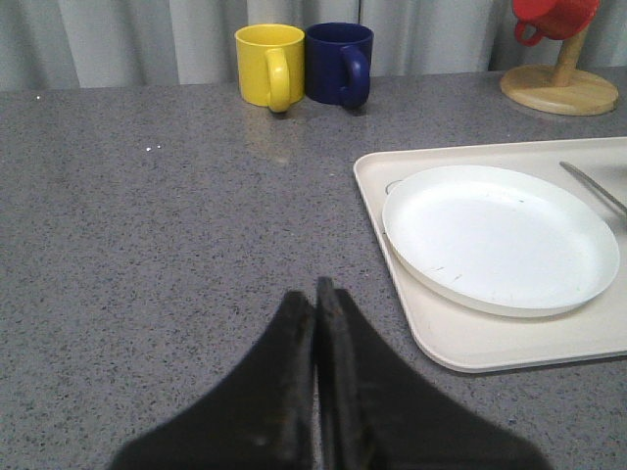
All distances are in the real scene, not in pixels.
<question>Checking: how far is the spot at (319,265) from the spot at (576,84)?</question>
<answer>Roughly 48.7 cm</answer>
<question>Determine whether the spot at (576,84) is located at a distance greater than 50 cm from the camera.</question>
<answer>Yes</answer>
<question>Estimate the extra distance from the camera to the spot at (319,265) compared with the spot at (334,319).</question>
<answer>Roughly 28.4 cm</answer>
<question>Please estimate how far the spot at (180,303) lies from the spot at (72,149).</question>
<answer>Roughly 28.2 cm</answer>
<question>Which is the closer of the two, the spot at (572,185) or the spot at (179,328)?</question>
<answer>The spot at (179,328)</answer>
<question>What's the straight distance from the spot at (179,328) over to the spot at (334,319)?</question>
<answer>Roughly 25.9 cm</answer>
